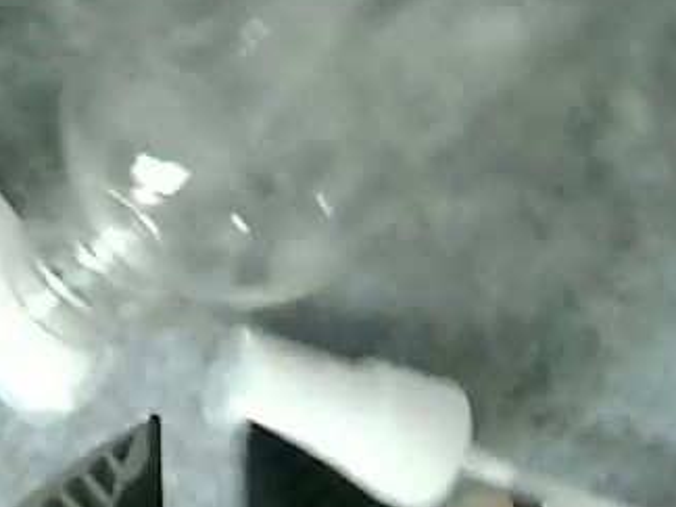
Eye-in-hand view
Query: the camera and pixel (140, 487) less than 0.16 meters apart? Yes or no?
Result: Yes
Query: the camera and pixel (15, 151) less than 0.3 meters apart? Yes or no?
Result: Yes
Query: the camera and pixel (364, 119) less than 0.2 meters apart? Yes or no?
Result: Yes
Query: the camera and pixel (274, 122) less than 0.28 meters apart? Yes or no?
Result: Yes
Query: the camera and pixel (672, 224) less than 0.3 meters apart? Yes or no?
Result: Yes
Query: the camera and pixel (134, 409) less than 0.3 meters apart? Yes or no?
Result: Yes
